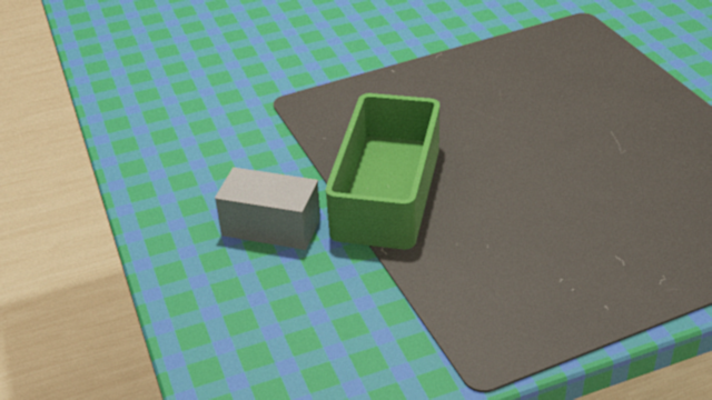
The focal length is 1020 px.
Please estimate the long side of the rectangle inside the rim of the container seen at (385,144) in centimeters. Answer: 12.7
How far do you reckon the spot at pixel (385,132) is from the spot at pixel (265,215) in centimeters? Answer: 15.5
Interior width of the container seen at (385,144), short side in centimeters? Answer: 5.9
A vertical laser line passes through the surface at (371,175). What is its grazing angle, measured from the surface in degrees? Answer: 90
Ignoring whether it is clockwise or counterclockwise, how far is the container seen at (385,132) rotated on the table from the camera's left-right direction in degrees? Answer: 78
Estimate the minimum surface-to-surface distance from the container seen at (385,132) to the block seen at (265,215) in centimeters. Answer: 1.1
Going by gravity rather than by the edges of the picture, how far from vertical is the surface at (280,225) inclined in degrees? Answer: 0
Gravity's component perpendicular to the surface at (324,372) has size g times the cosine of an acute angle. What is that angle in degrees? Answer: 0
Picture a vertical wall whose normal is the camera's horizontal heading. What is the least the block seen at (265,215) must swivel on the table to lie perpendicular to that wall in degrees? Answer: 72
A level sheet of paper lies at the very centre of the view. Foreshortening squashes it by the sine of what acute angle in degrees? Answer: 40
